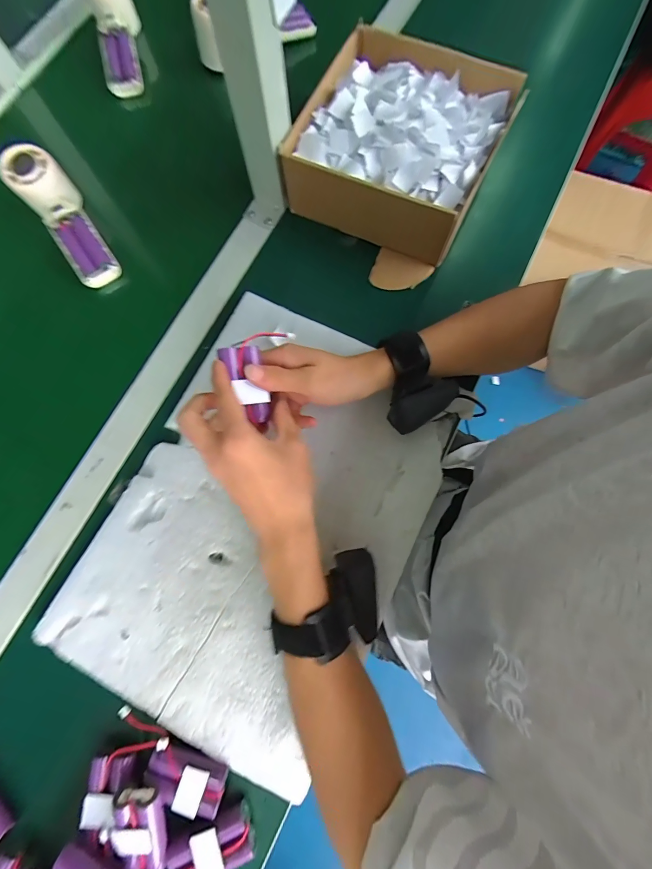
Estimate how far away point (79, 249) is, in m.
0.386
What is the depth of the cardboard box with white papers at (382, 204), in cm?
39.8
